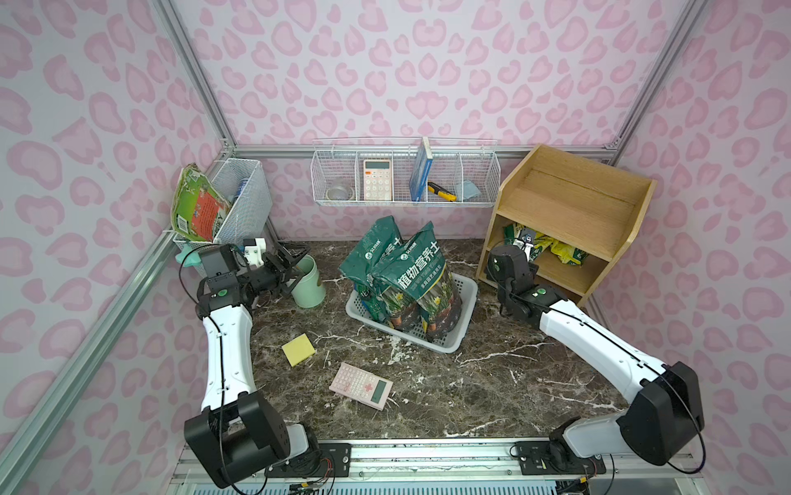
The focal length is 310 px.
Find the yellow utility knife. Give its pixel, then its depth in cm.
(445, 193), 98.2 cm
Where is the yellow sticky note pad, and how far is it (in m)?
(296, 351), 0.936 m
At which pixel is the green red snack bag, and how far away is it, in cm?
(197, 209), 74.3 cm
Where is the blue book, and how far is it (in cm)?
(421, 166), 89.0 cm
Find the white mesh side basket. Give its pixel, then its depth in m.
(249, 191), 0.890 m
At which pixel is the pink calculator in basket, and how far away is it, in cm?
(377, 184), 96.5 cm
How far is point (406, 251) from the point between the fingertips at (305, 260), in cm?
26.3
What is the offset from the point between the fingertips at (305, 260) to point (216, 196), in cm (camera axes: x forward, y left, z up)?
5.1, 25.3, 17.1
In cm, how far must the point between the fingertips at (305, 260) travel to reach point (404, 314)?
31.2
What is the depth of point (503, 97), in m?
0.88
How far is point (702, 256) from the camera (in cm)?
72.8
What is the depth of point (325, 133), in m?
0.95
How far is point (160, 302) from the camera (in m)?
0.71
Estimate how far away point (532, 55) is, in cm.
79.9
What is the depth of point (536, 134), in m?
0.95
